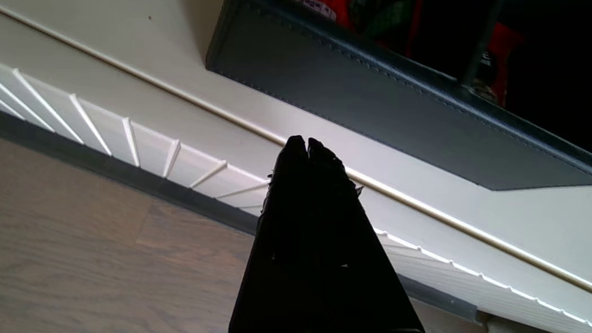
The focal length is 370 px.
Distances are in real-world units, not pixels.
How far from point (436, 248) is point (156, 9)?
0.582 ft

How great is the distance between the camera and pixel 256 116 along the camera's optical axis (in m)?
0.157

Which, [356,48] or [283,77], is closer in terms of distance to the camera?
[356,48]

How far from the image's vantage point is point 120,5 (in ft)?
0.457

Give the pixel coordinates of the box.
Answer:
(406, 103)

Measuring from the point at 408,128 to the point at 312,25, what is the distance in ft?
0.211

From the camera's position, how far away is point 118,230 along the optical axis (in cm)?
50.9

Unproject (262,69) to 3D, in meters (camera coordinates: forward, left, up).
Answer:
(0.134, 0.013, 0.036)

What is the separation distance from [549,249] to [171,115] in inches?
8.58

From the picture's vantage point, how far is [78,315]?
1.566 feet

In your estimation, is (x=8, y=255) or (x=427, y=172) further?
(x=8, y=255)

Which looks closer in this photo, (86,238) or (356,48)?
(356,48)

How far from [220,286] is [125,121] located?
0.459 meters

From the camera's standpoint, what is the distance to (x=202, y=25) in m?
0.150

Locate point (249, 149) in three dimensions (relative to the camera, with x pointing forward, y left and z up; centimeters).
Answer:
(16.0, 2.1, 0.8)

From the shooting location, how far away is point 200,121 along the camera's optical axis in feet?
0.499

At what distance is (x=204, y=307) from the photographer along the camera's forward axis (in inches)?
21.38

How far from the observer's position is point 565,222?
0.719 ft
